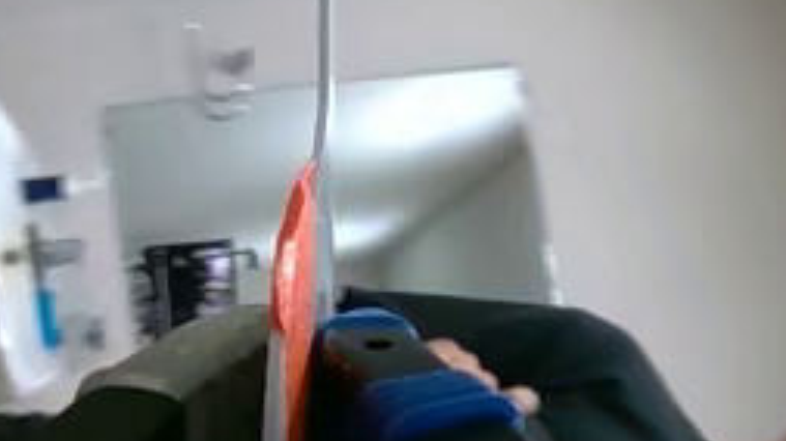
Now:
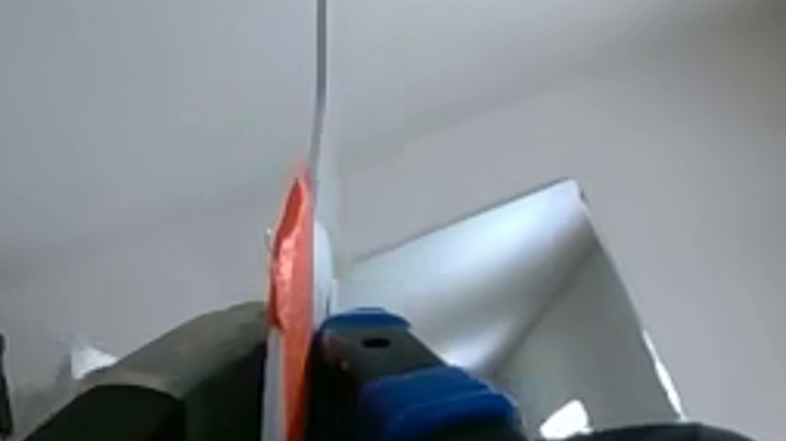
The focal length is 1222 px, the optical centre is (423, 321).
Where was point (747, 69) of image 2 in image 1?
[714, 9]
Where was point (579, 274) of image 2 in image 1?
[497, 176]
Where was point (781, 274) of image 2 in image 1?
[690, 217]
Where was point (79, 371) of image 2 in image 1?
out of view
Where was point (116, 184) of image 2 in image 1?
out of view
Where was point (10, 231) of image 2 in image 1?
out of view
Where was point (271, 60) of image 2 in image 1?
out of view
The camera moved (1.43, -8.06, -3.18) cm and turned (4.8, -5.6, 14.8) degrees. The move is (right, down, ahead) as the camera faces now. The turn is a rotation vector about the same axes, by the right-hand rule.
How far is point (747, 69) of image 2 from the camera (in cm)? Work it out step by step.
Match in image 1: (714, 9)
Lens distortion: small
Corrected for the turn = (714, 9) rotated by (-4.8, 5.6, -14.8) degrees = (757, 29)
Parallax in y = 29 - 69 = -40 px
Pixels from centre = 29 - 321 = -292 px
Depth = (focal length × move down - pixels from centre × move ahead) / parallax = (1222 × (-8.06) - (-292) × (-3.18)) / (-40) = (-9849.32 - 928.56) / (-40) = -10777.88 / (-40) = 269.4 cm
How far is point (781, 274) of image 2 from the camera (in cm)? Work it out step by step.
Match in image 1: (690, 217)
Lens distortion: small
Corrected for the turn = (690, 217) rotated by (-4.8, 5.6, -14.8) degrees = (792, 236)
Parallax in y = 236 - 274 = -38 px
Pixels from centre = 236 - 321 = -85 px
Depth = (focal length × move down - pixels from centre × move ahead) / parallax = (1222 × (-8.06) - (-85) × (-3.18)) / (-38) = (-9849.32 - 270.3) / (-38) = -10119.62 / (-38) = 266.3 cm
